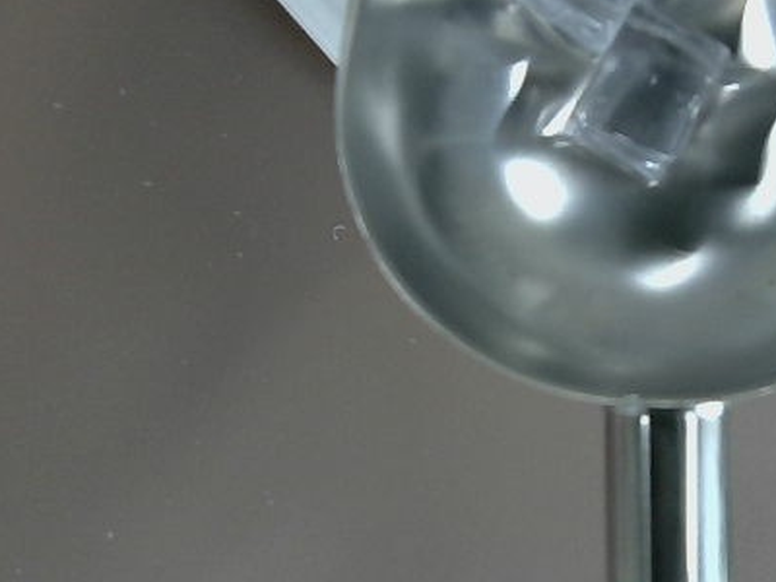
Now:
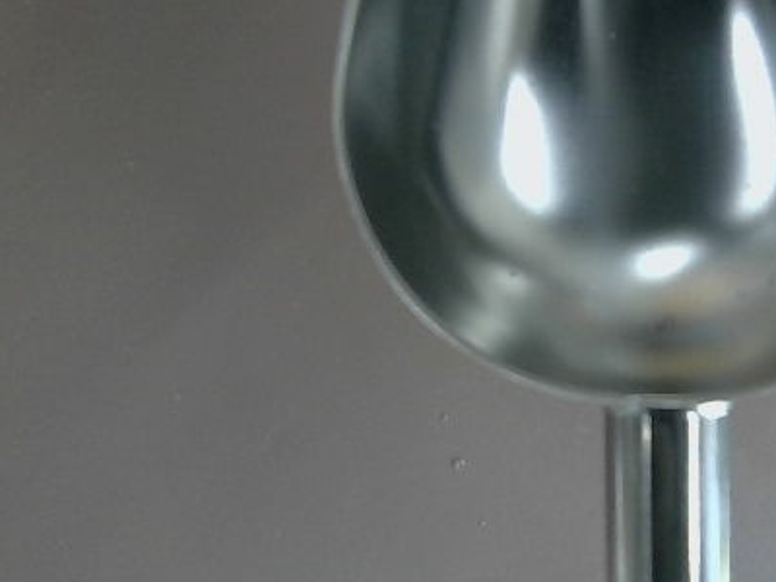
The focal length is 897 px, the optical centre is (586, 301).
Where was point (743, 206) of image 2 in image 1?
moved
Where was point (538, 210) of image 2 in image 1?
moved
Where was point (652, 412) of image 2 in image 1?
on the gripper
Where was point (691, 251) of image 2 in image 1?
moved
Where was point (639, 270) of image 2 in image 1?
moved
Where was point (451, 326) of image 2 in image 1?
moved
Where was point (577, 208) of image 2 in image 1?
moved
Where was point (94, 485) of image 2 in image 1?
out of view
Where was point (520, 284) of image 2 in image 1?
moved
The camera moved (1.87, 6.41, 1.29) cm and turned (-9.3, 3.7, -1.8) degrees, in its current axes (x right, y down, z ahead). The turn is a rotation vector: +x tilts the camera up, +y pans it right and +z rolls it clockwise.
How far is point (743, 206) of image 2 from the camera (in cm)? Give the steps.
Match in image 1: it moved, so can't triangulate
Estimated depth ≈ 11.7 cm
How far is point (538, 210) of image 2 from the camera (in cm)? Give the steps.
Match in image 1: it moved, so can't triangulate
Estimated depth ≈ 11.8 cm
